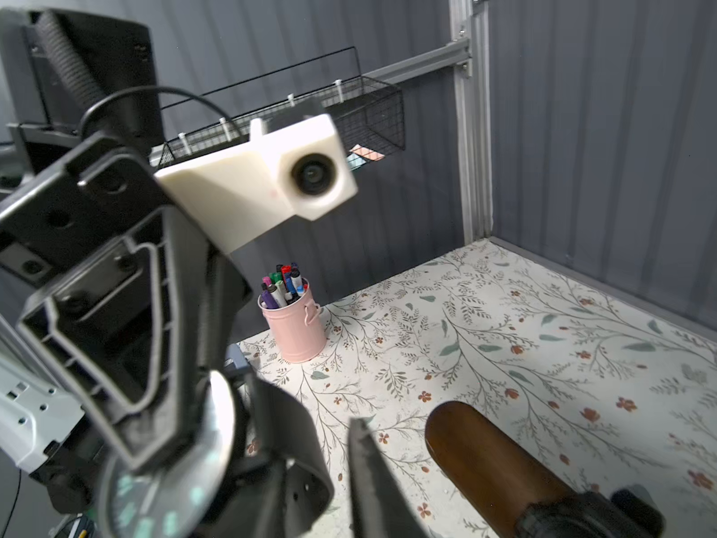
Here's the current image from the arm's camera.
Q: From where this photo was taken, how far away is the brown wooden stand at 489,461 (millimetres)? Format: JSON
A: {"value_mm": 208}
Q: What's the depth to the black watch at 163,465 (millimetres)? Format: JSON
A: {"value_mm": 67}
Q: Depth-wise, which is further back, pixel 474,503 or pixel 431,428? Format: JSON
A: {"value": "pixel 431,428"}
